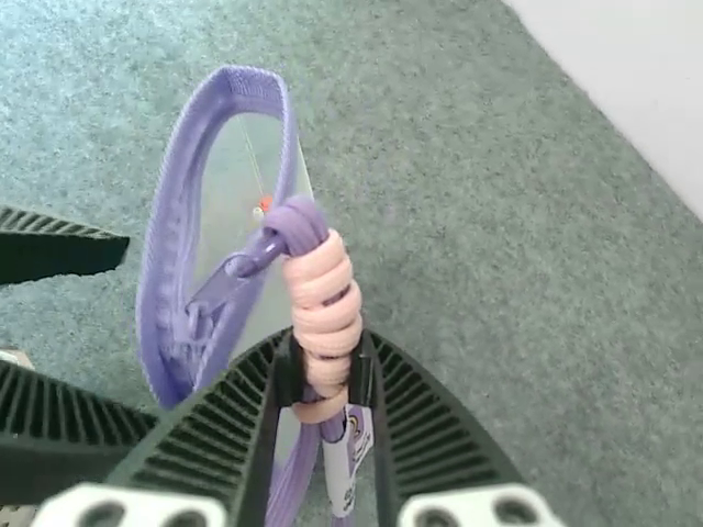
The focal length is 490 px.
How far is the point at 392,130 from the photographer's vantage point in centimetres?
41.8

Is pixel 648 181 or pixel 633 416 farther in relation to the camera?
pixel 648 181

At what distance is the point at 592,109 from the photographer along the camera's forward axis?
18.34 inches

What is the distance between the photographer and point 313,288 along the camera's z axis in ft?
0.356

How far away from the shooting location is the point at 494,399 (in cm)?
35.5

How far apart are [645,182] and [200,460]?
1.544 ft

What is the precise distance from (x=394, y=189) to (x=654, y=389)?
252mm

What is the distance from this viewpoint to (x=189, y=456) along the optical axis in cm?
8.6

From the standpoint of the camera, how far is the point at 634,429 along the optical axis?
366mm

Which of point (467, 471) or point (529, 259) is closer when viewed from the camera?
point (467, 471)

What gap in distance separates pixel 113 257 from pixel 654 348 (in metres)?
0.391

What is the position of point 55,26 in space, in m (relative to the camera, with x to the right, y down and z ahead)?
(-0.244, -0.189, 0.392)

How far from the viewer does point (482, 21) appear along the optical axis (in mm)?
478

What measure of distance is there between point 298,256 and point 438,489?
0.055m

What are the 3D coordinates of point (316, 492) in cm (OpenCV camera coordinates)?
(-2.8, 14.4, 31.5)

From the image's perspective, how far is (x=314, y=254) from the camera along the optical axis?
0.108 metres

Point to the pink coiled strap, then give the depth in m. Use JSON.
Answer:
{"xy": [321, 290], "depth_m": 0.109}

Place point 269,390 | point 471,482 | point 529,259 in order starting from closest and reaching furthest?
point 471,482
point 269,390
point 529,259

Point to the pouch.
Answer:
(236,177)

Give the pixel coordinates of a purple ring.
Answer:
(288,225)
